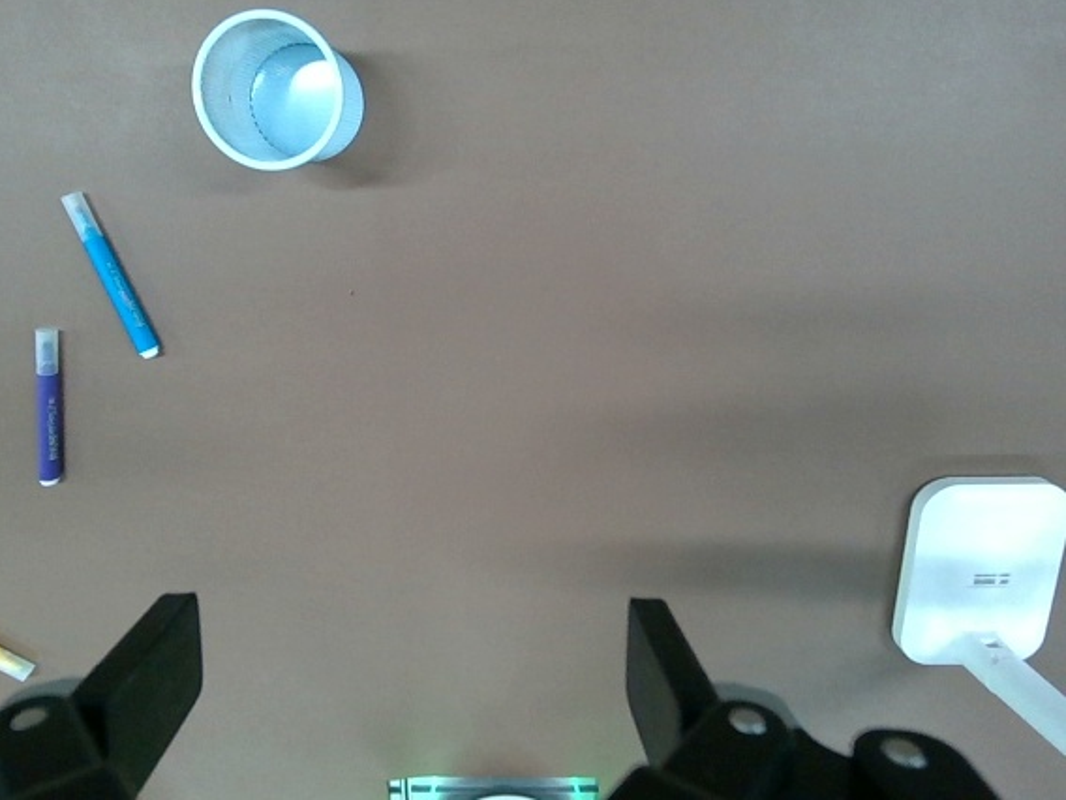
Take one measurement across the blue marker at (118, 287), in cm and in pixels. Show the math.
Actual span: about 13.4 cm
Opposite edges: (69, 193), (153, 355)
Apparent span = sqrt((153 - 69)^2 + (355 - 193)^2) = 182 px
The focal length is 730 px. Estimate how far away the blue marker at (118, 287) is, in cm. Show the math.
Distance = focal length * actual span / apparent span = 730 * 13.4 / 182 = 53.7 cm
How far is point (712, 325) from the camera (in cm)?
55.4
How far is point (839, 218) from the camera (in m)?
0.53
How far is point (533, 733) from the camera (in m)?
0.66
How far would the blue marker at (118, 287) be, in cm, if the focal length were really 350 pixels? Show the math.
Distance = focal length * actual span / apparent span = 350 * 13.4 / 182 = 25.8 cm
